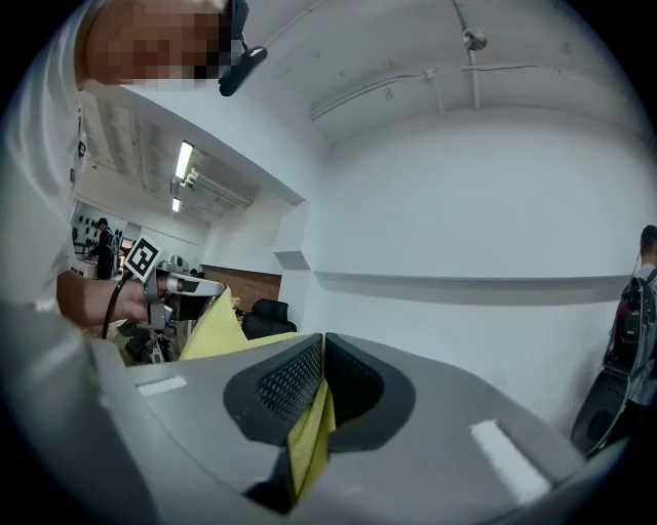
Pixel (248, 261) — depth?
7.4 feet
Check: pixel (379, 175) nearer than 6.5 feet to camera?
Yes
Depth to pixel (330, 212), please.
4.8 feet
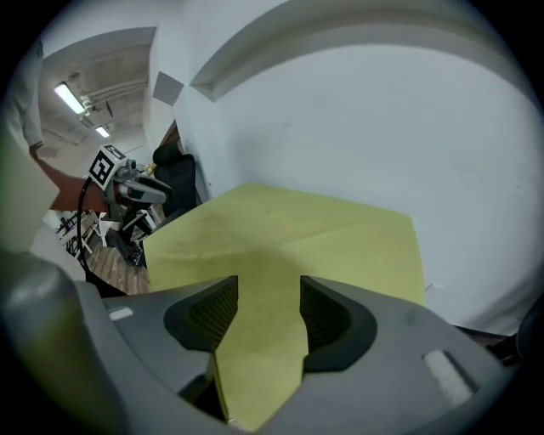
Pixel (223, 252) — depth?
1.0 feet
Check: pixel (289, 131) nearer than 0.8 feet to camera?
No
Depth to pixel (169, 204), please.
3.1 feet
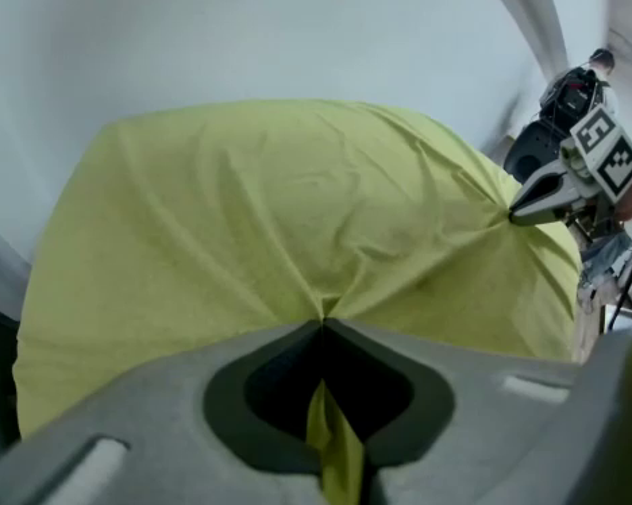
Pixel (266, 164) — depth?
0.7 feet
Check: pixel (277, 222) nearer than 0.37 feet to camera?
No
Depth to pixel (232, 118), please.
0.9 feet
